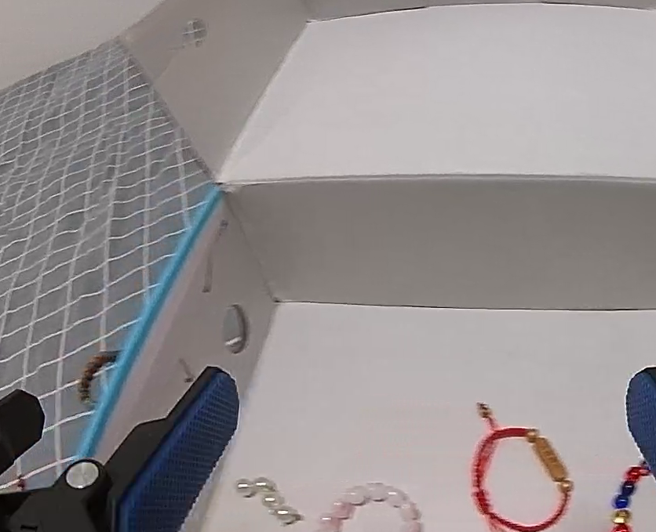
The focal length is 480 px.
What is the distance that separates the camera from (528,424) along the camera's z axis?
0.872 feet

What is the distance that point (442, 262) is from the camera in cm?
30.8

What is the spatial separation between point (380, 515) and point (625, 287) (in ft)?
0.712

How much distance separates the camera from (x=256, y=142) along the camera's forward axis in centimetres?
32.2

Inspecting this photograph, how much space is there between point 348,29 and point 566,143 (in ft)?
0.777

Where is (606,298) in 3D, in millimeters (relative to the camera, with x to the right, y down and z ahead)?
(190, 24, 293)

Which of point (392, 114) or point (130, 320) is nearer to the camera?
point (392, 114)

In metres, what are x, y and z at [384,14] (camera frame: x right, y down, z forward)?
(0.042, -0.228, 0.396)

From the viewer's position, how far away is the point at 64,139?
0.764 meters

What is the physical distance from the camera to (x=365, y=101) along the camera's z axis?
319 millimetres

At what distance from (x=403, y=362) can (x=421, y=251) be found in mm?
77

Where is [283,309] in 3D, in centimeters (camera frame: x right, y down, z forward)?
(-3.5, 3.4, 38.0)

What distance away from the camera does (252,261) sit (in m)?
0.350

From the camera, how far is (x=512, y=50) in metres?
0.315

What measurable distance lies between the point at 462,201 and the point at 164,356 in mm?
189

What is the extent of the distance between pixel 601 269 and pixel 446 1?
273 millimetres

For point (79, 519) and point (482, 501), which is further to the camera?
point (482, 501)

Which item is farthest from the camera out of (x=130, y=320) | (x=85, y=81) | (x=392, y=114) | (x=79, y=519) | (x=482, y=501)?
(x=85, y=81)

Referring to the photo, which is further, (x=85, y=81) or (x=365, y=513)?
(x=85, y=81)

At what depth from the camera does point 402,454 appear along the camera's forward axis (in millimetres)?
276

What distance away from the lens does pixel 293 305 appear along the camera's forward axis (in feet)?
1.246

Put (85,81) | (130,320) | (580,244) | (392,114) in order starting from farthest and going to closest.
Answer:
(85,81) > (130,320) > (392,114) > (580,244)

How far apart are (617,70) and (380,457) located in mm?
308
